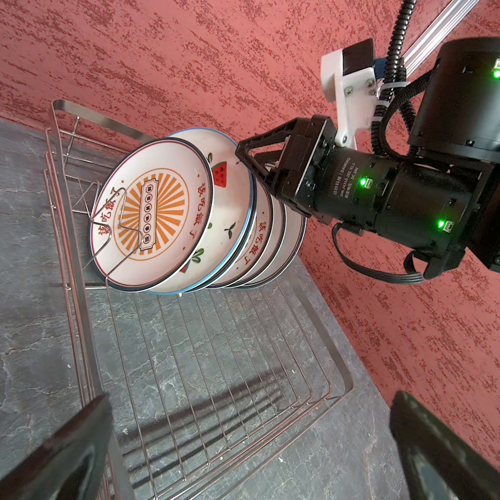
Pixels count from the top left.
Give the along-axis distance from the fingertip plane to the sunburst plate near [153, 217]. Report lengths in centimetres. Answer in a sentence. The approach depth from the fingertips to the sunburst plate near [153, 217] is about 25.7 cm.
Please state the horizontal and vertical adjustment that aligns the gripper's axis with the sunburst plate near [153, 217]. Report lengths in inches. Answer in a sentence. The sideways and vertical offset from the gripper's axis to the sunburst plate near [153, 217] is 4.5 in left and 1.3 in down.
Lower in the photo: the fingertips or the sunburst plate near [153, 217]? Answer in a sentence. In the photo, the fingertips appear lower than the sunburst plate near [153, 217].
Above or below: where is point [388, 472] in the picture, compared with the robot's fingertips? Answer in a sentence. Point [388, 472] appears below the robot's fingertips in the picture.
